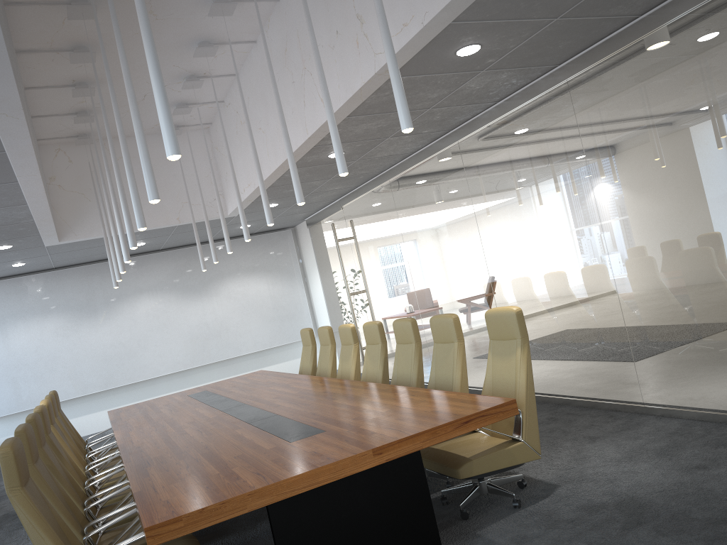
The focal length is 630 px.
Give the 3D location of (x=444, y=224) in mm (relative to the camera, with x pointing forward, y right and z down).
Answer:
(8662, 1109, -659)

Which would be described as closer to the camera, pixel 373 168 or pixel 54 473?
pixel 54 473

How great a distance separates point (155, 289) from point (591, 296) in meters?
9.17

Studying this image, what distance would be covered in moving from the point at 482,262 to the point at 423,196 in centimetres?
151

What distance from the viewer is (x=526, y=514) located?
441 centimetres

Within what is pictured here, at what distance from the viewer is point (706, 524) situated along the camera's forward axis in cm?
370

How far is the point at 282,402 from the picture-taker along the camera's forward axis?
239 inches

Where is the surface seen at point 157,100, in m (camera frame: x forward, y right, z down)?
(3.07, -1.00, -0.84)

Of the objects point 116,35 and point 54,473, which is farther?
point 54,473

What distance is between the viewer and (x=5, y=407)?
11548 millimetres

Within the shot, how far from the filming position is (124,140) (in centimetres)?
491

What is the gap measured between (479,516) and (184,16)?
5597mm

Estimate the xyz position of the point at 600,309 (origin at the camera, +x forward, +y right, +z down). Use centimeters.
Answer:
(636, 240, 37)

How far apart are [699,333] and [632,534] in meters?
2.30

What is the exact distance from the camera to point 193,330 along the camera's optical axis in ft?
42.8

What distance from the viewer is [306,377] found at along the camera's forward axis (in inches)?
299

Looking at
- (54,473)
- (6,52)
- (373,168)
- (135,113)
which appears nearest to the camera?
(6,52)

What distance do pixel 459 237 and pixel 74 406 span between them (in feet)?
27.7

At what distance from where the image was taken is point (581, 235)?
21.0 feet

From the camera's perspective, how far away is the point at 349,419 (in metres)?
4.55

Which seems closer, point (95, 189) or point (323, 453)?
point (323, 453)

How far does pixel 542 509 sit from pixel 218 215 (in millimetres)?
7569

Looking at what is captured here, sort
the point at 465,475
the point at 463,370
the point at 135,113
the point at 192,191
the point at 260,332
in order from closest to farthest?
the point at 135,113
the point at 465,475
the point at 463,370
the point at 192,191
the point at 260,332
